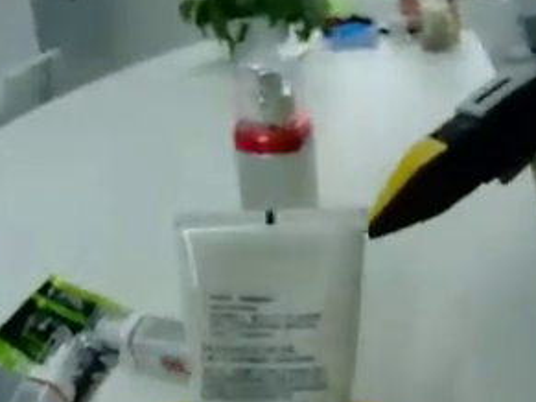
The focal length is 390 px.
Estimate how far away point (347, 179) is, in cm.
41.8
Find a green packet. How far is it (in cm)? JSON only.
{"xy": [58, 312], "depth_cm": 27.9}
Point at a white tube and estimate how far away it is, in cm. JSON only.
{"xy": [271, 286], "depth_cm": 11.6}
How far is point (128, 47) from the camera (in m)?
2.775
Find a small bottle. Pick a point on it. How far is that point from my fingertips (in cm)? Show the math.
Where the fingertips would meet: at (267, 383), depth ~ 12.4 cm
Small bottle: at (275, 133), depth ~ 19.5 cm
Ahead = object depth - fingertip depth = 19.5 - 12.4 = 7.1 cm
Right of the fingertips ~ 0.3 cm
Down from the fingertips ~ -10.0 cm
Straight-line distance = sqrt(ahead**2 + right**2 + down**2) = sqrt(7.1**2 + 0.3**2 + (-10.0)**2) = 12.3 cm
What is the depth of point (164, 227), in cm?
37.5
